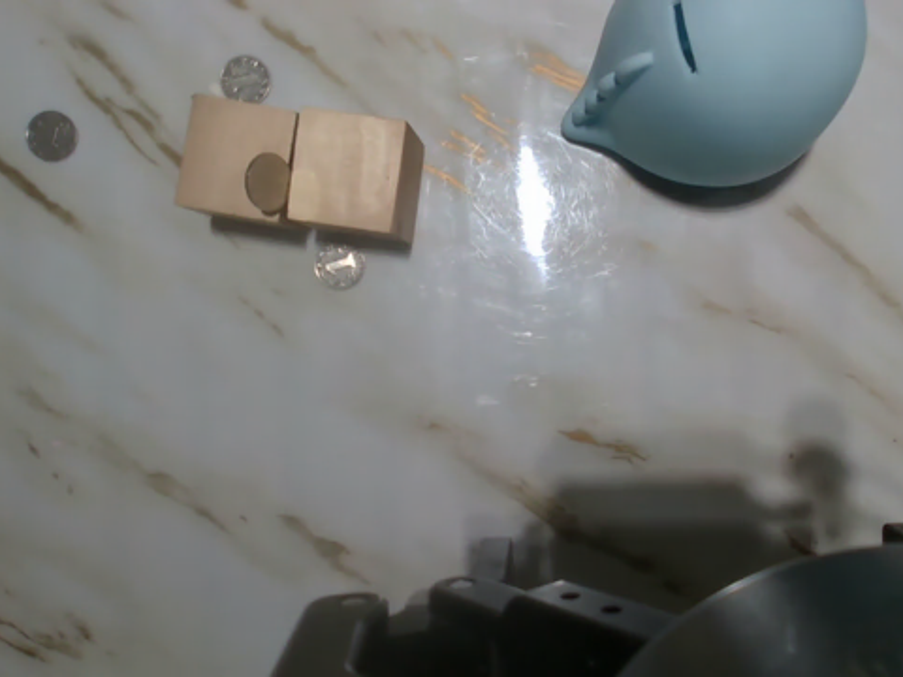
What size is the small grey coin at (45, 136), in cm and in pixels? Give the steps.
Actual span: about 2.5 cm
Endpoints: (27, 136), (78, 136)
Apparent span = 78 - 27 = 51 px
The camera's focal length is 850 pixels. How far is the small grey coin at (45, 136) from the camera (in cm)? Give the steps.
Depth = focal length * actual span / apparent span = 850 * 2.5 / 51 = 41.7 cm
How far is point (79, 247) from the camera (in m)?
0.427
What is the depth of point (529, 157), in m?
0.425
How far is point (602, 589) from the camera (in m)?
0.428
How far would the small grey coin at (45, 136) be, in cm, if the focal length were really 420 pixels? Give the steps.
Depth = focal length * actual span / apparent span = 420 * 2.5 / 51 = 20.6 cm
